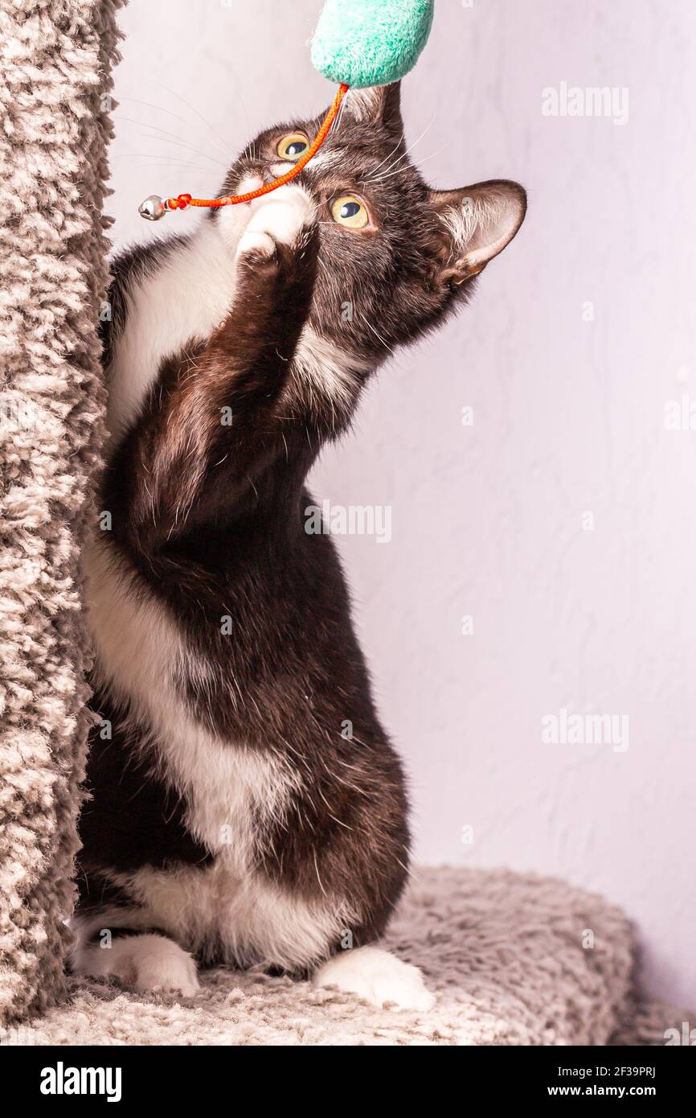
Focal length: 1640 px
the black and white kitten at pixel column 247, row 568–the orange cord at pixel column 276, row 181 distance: 13.8 centimetres
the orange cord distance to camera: 54.9 centimetres
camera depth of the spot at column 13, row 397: 49.0 centimetres
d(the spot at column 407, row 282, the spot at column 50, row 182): 21.0 centimetres
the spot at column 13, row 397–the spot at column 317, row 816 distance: 21.5 centimetres
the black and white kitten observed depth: 59.4 centimetres
